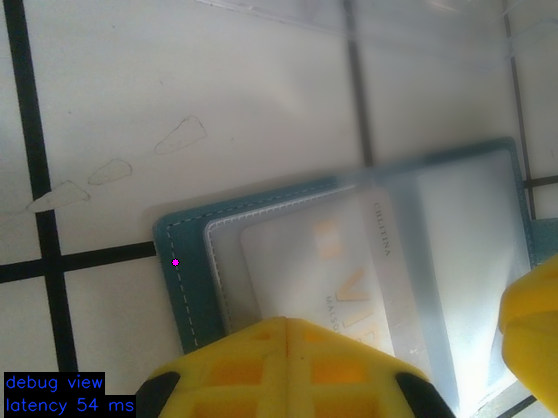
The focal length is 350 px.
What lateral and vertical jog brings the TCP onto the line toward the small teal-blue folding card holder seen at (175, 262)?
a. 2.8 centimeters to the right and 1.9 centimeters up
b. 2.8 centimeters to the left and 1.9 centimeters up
b. 2.8 centimeters to the left and 1.9 centimeters up
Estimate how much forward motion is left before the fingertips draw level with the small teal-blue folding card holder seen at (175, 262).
0.7 centimeters
